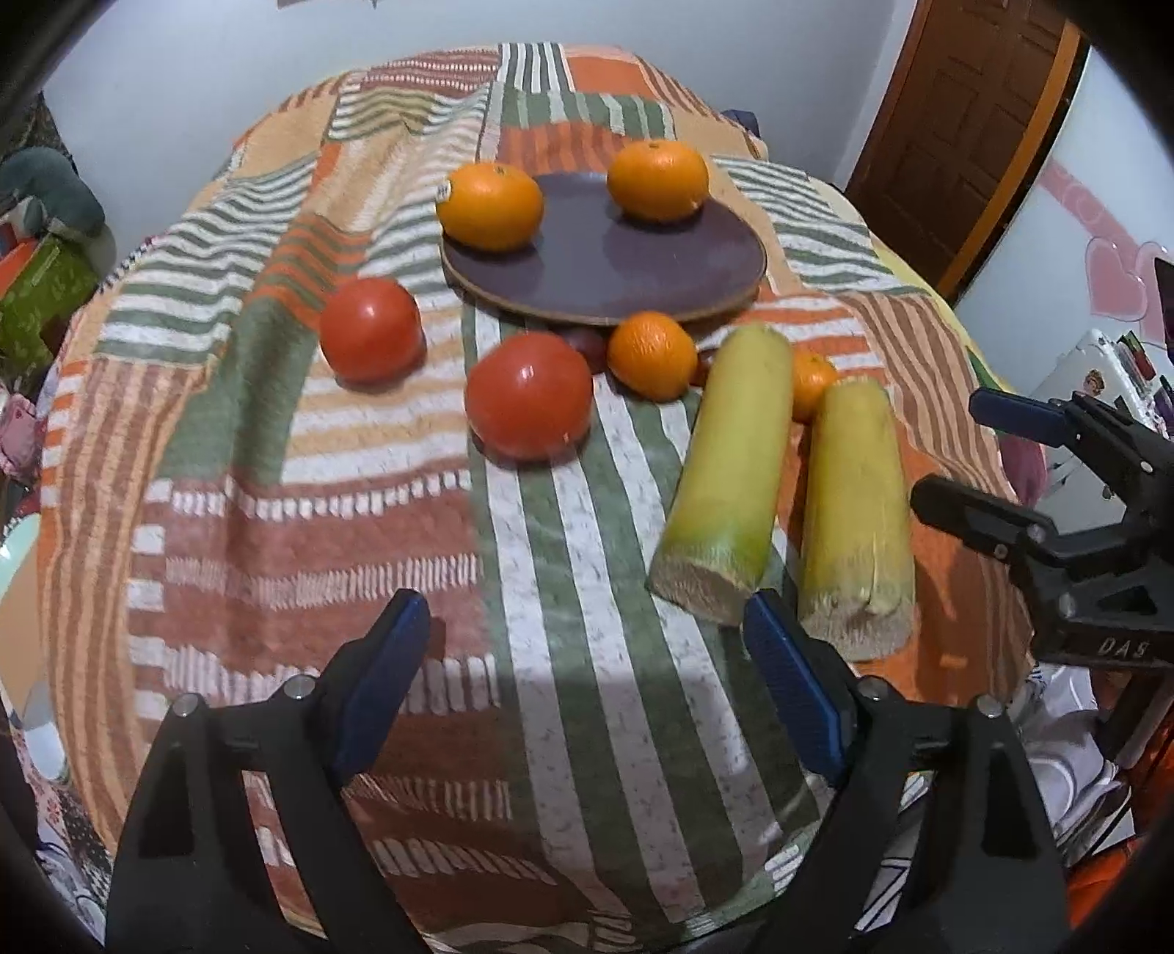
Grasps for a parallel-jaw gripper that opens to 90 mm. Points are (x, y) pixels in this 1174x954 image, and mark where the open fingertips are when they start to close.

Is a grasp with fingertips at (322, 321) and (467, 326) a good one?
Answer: Yes

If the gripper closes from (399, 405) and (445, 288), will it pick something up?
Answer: No

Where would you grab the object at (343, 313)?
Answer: [[308, 375], [442, 314]]

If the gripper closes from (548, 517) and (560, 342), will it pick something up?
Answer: Yes

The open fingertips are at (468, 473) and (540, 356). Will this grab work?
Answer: Yes

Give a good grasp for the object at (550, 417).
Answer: [[442, 426], [619, 407]]

